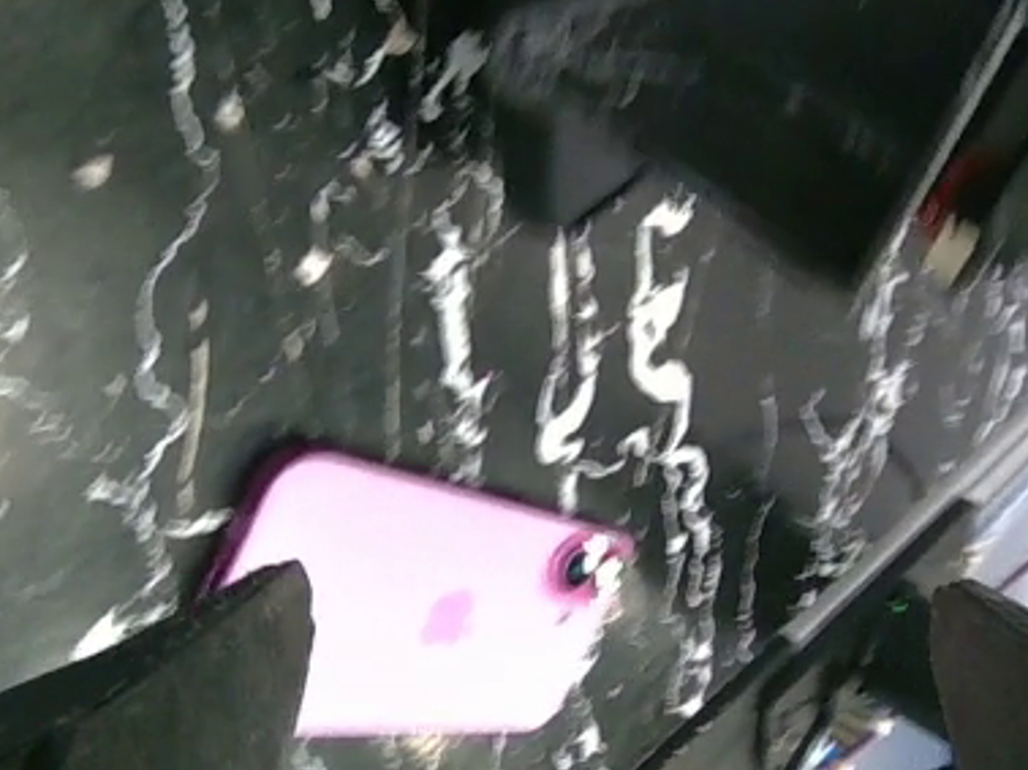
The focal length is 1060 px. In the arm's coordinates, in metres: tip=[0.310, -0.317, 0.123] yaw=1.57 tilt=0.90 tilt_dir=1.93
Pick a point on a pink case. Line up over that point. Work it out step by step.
Pink case: at (450, 618)
Going straight down, the gripper lands at: (203, 349)
Error right in the picture ≈ 0.046 m
Error up in the picture ≈ -0.098 m
Picture right, in the arm's axes = (cos(yaw), sin(yaw)) = (cos(1.57), sin(1.57)) = (0.001, 1.000)
Picture up, in the arm's axes = (-sin(yaw), cos(yaw)) = (-1.000, 0.001)
Move = error right · picture right + error up · picture up = 0.046 · (0.001, 1.000) + (-0.098) · (-1.000, 0.001) = (0.098, 0.046) m
Goal = tip + move = (0.310, -0.317) + (0.098, 0.046) = (0.408, -0.271) m
Distance to move = √(0.098² + 0.046²) = 0.108 m
Lined up to begin with (within 0.02 m)? 0.108 ≥ 0.02, so no
